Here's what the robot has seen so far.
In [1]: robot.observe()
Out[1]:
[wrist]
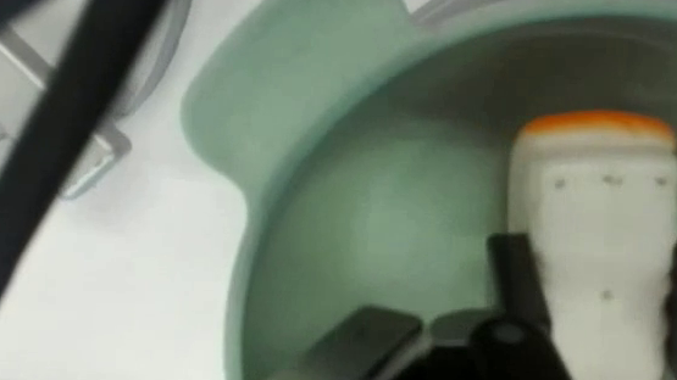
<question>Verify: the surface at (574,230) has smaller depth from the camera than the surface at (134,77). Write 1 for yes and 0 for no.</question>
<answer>1</answer>
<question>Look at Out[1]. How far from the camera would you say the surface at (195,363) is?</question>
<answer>Approximately 23.4 cm.</answer>
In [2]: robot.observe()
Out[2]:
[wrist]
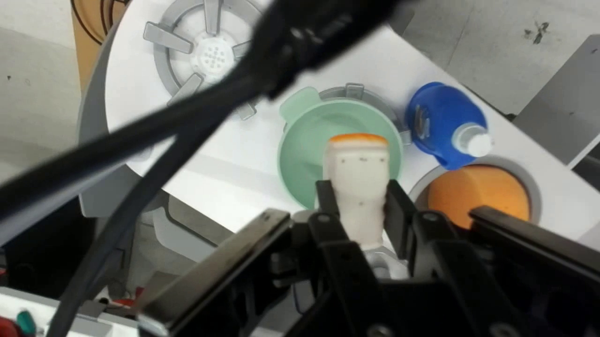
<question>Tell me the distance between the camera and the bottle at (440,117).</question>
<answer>I'd say 30.6 cm.</answer>
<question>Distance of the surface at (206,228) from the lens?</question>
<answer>About 139.2 cm from the camera.</answer>
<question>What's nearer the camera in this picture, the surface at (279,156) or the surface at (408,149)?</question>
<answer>Pretty sure it's the surface at (279,156).</answer>
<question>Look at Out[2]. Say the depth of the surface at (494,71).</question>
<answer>117.2 cm from the camera.</answer>
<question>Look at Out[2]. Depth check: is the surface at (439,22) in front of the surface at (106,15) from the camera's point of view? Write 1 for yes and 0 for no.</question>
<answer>0</answer>
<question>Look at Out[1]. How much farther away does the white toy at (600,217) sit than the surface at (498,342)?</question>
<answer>Roughly 3.0 cm farther from the camera.</answer>
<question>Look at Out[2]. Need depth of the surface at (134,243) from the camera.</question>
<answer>The depth is 149.2 cm.</answer>
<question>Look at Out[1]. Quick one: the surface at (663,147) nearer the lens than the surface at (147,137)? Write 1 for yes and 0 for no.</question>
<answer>1</answer>
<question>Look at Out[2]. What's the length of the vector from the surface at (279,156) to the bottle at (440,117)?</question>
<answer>Looks like 15.0 cm.</answer>
